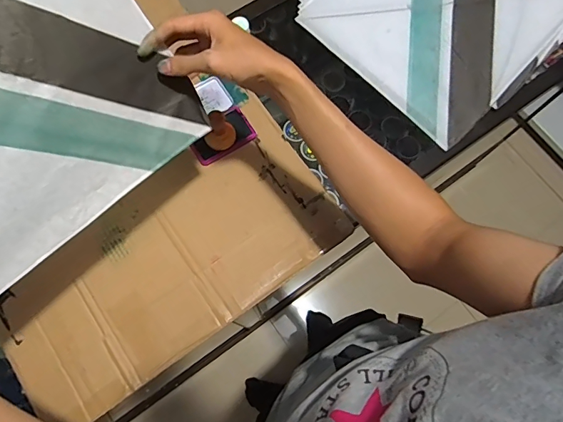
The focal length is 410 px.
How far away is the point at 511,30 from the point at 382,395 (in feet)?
1.989

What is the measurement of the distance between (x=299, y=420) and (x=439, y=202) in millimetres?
260

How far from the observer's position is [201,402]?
1.373 metres

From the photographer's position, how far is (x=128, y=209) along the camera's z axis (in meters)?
0.634

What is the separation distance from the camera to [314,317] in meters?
1.484

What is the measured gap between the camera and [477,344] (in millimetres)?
302

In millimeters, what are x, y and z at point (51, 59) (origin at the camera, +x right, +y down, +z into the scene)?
(-217, -143, 390)

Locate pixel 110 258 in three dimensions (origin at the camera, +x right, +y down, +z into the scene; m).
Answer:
(-0.254, 0.071, 0.614)

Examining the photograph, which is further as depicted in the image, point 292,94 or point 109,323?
point 109,323

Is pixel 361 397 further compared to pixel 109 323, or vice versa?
pixel 109 323

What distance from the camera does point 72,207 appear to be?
429 mm

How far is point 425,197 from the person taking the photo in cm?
43.5

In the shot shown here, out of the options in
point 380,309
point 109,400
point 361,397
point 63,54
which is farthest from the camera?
point 380,309

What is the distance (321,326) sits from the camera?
1471 millimetres

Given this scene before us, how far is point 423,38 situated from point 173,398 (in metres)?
1.276

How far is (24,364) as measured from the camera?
0.568 metres

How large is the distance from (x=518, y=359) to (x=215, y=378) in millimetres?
1289

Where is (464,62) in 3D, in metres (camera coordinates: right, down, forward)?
(0.301, -0.245, 0.681)

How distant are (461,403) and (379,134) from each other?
2.530ft

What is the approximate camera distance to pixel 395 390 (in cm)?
33.1

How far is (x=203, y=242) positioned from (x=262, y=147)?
0.597 feet

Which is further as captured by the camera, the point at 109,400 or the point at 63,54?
the point at 109,400

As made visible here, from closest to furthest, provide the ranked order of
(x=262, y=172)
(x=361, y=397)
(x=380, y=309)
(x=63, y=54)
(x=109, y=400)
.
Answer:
(x=361, y=397) → (x=63, y=54) → (x=109, y=400) → (x=262, y=172) → (x=380, y=309)
